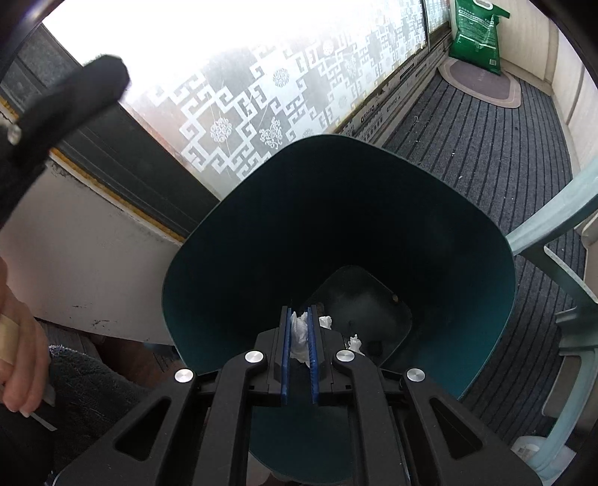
(1) Please compute the straight-line distance between the crumpled white tissue at pixel [299, 334] and the dark teal trash bin at pixel [373, 209]. [meters] Round it.
Solution: 0.17 m
(2) Looking at this photo, what's the depth of the dark teal trash bin at pixel [373, 209]? [meters] Round it.
Solution: 0.23 m
(3) distance from camera to the crumpled white tissue at pixel [299, 334]? [meters] Round it.
Solution: 0.11 m
(4) Distance from camera: which is greater, the point at [280, 95] or the point at [115, 323]?
Solution: the point at [280, 95]
(5) For my depth test, please say which of the point at [215, 273] and the point at [303, 284] is the farther object.
Solution: the point at [303, 284]
(6) distance camera the point at [345, 326]
[meters] Round it.
Solution: 0.38 m
